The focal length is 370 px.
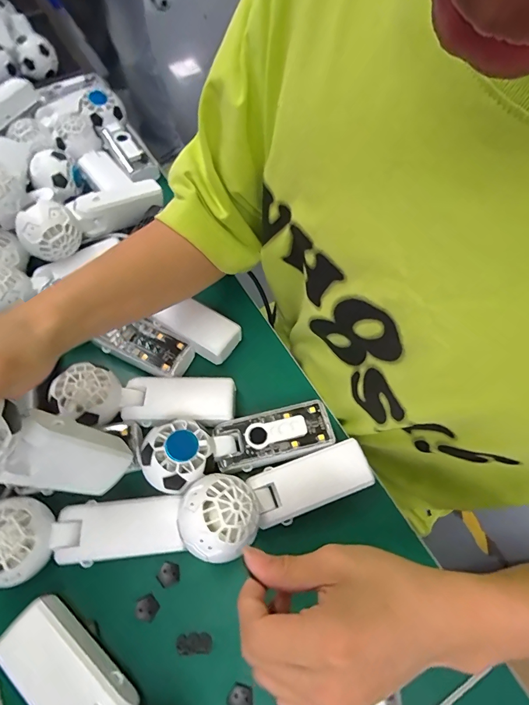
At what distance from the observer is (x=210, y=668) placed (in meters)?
0.291

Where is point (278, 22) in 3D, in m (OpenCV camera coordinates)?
(0.009, -0.205, 0.232)

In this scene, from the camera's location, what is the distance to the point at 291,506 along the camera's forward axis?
319mm

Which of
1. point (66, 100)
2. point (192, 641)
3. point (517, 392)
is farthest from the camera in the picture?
point (66, 100)

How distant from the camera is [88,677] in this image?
27.1 cm

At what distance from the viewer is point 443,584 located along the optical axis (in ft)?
0.736

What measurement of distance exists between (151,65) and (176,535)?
1.508 m

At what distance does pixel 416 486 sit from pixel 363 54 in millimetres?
386

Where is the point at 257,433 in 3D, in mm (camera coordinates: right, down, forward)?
(-6, 75, 345)

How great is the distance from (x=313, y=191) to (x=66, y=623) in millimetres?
368

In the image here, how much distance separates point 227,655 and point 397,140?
37.4cm

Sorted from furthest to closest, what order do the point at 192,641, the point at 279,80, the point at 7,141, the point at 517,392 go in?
1. the point at 7,141
2. the point at 192,641
3. the point at 279,80
4. the point at 517,392

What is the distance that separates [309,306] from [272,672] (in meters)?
0.243

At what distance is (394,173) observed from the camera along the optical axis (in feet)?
0.618

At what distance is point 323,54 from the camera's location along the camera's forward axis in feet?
0.683

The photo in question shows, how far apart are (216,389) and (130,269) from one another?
137mm

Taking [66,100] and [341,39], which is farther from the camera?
[66,100]

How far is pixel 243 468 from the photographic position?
340mm

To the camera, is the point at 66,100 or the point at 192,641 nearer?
the point at 192,641

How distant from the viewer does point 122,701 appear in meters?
0.265

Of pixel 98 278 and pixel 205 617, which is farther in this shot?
pixel 205 617

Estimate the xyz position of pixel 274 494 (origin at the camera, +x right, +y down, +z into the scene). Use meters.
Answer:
(0.009, 0.126, 0.332)

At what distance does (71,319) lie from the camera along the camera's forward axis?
246mm
